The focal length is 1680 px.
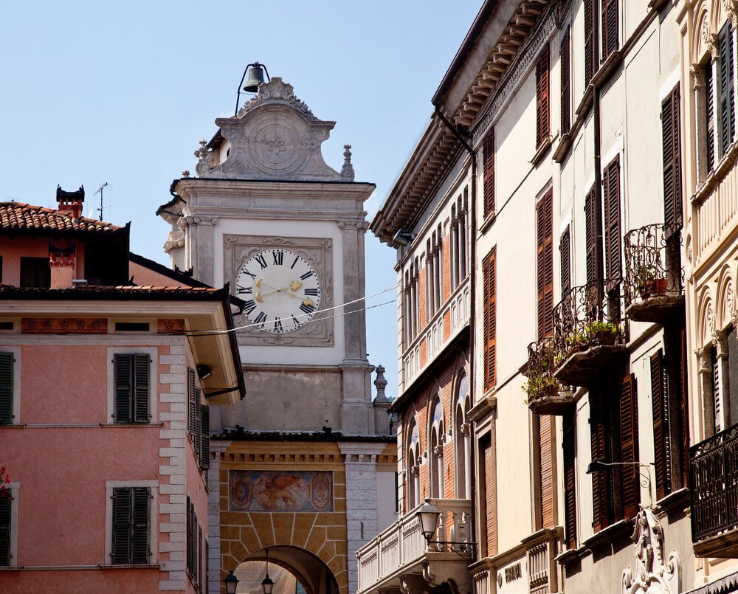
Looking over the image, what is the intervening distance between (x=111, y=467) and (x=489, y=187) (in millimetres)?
9459

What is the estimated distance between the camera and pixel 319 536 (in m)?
52.3

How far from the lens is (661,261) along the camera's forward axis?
59.3 feet

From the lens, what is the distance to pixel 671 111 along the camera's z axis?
18.2m

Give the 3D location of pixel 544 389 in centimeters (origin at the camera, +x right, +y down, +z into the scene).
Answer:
(238, 126, 2275)

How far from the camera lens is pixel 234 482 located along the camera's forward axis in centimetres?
5197

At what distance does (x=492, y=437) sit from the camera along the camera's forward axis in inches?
1130

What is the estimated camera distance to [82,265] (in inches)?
1379

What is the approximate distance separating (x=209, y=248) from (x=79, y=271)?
60.3ft

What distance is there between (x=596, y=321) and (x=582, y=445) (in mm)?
2608

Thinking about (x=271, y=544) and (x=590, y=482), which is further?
(x=271, y=544)

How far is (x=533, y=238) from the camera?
25891 millimetres

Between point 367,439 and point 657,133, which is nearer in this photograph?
point 657,133

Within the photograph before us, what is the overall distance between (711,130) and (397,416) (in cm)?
2447

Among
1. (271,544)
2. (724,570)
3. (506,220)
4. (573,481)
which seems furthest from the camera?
(271,544)

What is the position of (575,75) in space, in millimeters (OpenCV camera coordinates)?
(2890, -3102, 23500)

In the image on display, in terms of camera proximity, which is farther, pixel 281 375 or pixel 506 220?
pixel 281 375

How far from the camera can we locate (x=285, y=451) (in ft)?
171

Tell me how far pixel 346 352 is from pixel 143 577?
2244cm

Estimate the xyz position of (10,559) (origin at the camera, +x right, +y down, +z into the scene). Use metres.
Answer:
(-6.78, 4.97, 31.75)

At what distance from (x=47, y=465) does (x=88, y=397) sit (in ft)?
5.07

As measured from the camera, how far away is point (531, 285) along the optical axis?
25922mm

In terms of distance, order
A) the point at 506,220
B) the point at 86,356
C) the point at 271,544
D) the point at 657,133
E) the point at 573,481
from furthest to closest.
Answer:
the point at 271,544 → the point at 86,356 → the point at 506,220 → the point at 573,481 → the point at 657,133
